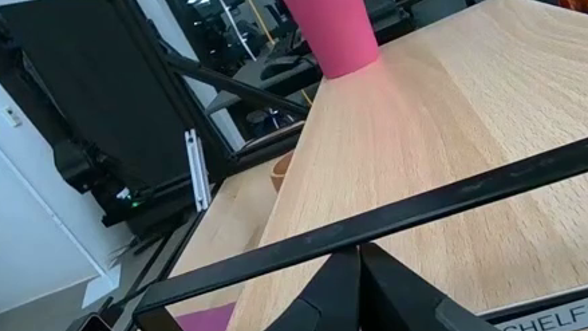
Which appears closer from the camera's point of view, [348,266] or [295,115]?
[348,266]

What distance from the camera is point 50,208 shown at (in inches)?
120.61

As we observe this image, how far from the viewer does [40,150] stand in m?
2.909

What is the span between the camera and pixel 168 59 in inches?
29.50

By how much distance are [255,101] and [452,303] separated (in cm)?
71.3

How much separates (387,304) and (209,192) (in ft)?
2.394

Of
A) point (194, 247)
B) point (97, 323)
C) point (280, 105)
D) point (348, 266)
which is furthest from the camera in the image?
point (280, 105)

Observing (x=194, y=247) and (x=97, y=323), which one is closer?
(x=97, y=323)

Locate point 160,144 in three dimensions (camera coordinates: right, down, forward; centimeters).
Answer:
(-28.2, -4.5, 94.3)

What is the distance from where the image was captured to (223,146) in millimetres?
818

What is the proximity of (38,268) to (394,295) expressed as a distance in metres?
3.786

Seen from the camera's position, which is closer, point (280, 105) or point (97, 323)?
point (97, 323)

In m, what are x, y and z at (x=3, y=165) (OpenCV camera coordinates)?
(-1.889, 0.003, 2.930)

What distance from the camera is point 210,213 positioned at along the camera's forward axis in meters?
0.693

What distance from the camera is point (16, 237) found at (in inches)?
124.20

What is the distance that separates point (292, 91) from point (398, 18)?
0.618 m

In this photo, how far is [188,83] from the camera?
778mm

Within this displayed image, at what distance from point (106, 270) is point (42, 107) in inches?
107.54

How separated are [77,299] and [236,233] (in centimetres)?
291.0

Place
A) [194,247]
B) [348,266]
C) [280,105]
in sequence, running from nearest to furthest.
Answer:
[348,266]
[194,247]
[280,105]

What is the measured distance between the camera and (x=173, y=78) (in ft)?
2.503

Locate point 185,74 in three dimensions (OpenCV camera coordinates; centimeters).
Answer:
(-18.4, -15.5, 76.3)

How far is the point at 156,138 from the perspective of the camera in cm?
94.3
